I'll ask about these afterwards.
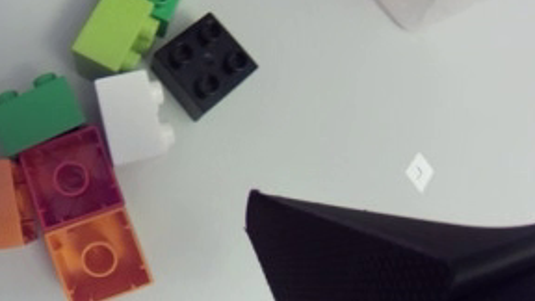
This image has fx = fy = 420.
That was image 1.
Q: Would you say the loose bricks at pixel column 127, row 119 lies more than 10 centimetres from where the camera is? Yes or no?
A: Yes
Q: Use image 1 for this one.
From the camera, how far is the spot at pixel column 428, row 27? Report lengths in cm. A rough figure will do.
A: 24
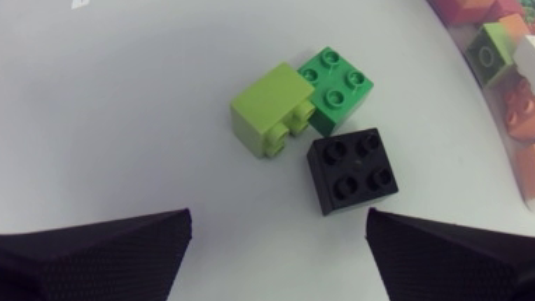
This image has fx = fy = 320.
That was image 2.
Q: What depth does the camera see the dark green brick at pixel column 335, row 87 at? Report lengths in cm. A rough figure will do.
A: 14
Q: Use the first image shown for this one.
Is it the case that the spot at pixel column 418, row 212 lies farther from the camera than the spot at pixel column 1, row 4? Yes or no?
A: Yes
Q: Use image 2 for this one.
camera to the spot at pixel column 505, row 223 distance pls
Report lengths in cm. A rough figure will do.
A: 14
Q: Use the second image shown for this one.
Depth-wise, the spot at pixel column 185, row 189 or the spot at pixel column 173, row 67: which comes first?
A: spot at pixel column 185, row 189
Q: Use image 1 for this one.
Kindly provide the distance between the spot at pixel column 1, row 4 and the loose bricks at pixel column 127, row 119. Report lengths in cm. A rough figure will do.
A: 9
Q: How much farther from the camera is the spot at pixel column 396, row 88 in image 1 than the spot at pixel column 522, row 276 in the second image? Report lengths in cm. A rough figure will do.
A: 19
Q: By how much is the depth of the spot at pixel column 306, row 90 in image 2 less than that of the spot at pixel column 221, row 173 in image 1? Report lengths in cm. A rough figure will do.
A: 5
